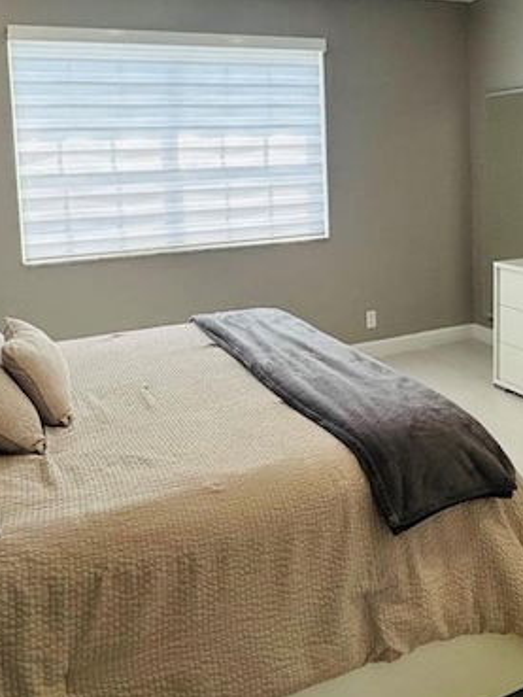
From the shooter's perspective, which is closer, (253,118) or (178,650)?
(178,650)

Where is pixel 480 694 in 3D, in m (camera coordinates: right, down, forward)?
(0.56, 0.83, 1.81)

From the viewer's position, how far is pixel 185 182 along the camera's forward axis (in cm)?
389

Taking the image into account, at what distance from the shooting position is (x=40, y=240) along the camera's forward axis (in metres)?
3.68

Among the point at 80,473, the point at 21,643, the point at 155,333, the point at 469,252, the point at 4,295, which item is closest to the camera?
the point at 21,643

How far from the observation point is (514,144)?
163 inches

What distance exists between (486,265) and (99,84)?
9.91 feet

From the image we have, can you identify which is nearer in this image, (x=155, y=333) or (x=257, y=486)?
(x=257, y=486)

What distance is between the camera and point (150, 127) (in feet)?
12.2

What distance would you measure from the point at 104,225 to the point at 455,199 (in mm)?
2576

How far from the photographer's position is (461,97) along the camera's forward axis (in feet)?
14.5

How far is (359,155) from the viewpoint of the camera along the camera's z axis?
4238 millimetres

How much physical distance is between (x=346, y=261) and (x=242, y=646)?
3.24 metres

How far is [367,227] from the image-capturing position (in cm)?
441

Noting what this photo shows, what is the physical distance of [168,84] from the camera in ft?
12.0

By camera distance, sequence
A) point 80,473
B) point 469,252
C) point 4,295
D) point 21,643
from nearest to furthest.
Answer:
point 21,643 < point 80,473 < point 4,295 < point 469,252

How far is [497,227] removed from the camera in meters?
4.48

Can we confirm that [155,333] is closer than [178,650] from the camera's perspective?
No

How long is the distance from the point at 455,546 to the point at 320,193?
2.99 metres

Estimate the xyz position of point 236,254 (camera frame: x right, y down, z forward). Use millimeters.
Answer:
(-153, -657, 4119)

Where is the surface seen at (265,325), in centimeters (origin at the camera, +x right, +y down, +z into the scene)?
(2, -13, 274)

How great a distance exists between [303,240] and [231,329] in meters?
1.74

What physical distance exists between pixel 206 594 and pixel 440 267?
3762 mm
